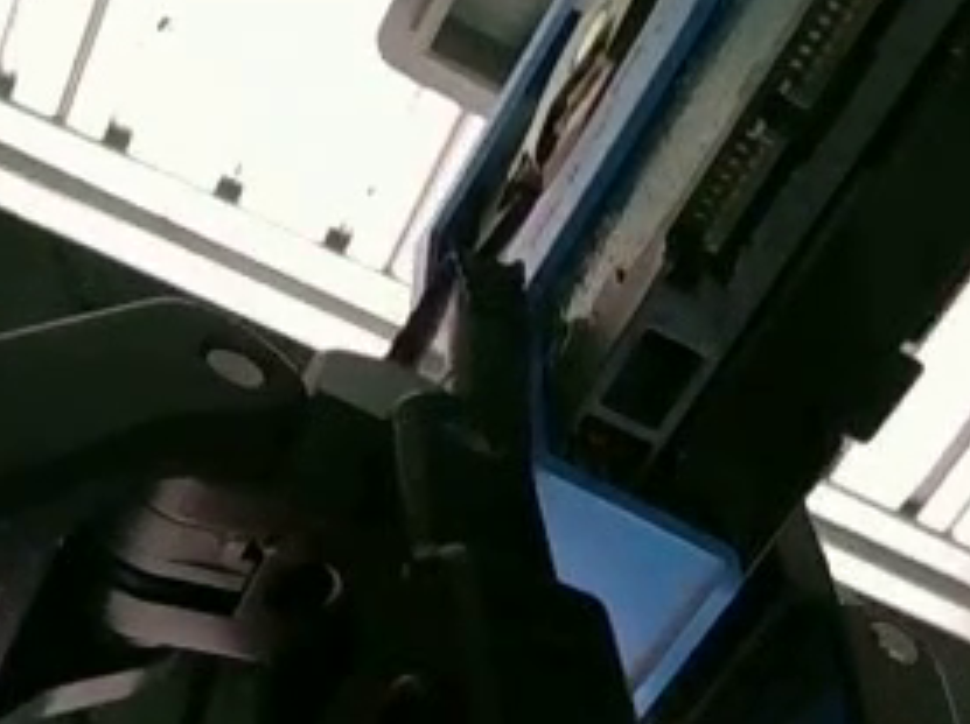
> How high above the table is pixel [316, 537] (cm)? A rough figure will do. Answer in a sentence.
Its height is 37 cm.
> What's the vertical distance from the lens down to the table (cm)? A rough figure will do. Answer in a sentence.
It's 46 cm up.
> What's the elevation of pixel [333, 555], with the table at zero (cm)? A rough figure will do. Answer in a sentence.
It's 37 cm up.
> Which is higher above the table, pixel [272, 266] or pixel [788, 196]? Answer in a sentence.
Pixel [788, 196] is higher.
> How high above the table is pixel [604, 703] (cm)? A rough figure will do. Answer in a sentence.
It's 39 cm up.
